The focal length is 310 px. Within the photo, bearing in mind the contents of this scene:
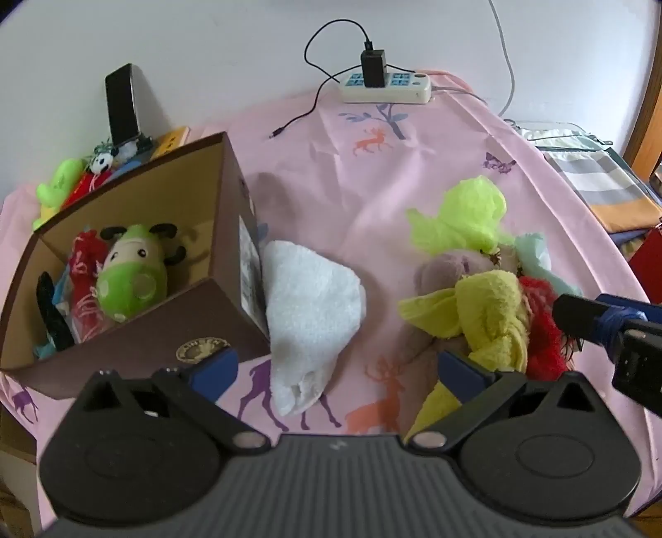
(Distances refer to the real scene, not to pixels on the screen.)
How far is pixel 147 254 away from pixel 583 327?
349mm

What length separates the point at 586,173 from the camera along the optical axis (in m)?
0.474

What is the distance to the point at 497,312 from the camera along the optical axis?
16.5cm

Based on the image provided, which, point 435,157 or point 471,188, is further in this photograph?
point 435,157

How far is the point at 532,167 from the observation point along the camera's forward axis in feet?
1.150

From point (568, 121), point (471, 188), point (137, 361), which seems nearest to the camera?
point (137, 361)

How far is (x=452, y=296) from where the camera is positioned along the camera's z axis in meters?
0.194

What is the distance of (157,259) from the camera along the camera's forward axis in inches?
11.05

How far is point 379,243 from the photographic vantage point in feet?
0.994

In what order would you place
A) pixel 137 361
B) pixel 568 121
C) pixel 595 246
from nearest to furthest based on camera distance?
pixel 137 361 < pixel 595 246 < pixel 568 121

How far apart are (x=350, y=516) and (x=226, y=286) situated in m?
0.164

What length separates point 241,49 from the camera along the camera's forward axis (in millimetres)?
454

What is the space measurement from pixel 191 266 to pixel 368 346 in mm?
214

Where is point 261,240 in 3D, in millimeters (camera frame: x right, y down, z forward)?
(-88, -38, 333)

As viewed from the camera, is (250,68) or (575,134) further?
(575,134)

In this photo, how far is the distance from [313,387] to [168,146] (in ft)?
1.826

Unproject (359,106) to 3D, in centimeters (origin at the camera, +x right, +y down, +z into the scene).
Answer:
(3.3, -30.4, 49.6)

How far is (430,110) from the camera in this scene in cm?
46.3

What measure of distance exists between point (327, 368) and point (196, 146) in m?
0.262

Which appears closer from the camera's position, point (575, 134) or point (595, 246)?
point (595, 246)

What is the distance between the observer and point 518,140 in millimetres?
389

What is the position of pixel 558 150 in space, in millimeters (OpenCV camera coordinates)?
(501, -287, 535)

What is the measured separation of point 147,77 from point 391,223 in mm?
572
